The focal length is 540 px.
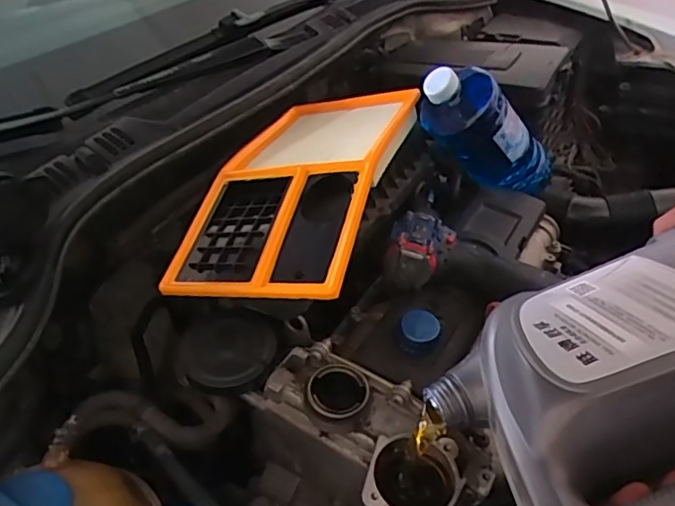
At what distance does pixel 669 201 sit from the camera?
0.80 meters

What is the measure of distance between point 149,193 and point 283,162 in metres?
0.17

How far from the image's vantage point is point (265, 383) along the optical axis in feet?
1.66

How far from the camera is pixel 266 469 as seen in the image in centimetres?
57.7

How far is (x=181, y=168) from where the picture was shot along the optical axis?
2.228 ft

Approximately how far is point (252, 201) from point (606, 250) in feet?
1.80

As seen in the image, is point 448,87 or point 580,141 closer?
point 448,87

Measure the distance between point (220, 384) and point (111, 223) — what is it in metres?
0.25

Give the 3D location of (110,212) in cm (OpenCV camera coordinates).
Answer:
(-24.8, -4.5, 59.5)

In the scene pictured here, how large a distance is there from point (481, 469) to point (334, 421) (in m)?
0.13

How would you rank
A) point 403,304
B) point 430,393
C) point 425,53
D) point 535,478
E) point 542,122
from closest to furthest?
point 535,478
point 430,393
point 403,304
point 542,122
point 425,53

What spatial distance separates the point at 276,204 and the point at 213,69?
30.9cm

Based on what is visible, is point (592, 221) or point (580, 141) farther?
point (580, 141)

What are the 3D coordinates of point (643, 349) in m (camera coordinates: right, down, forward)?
(0.196, 0.062, 0.350)

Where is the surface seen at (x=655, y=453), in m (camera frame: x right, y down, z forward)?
(0.203, 0.128, 0.346)

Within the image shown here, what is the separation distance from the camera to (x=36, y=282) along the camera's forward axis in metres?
0.47

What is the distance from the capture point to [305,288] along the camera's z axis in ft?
1.52

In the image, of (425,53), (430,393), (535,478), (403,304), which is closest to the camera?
(535,478)

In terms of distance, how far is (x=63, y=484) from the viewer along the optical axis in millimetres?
390

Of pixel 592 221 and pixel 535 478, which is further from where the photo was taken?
pixel 592 221

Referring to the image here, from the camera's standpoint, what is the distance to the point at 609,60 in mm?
1153

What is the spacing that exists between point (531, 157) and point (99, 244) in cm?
57.1

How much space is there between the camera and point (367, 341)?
0.57 meters
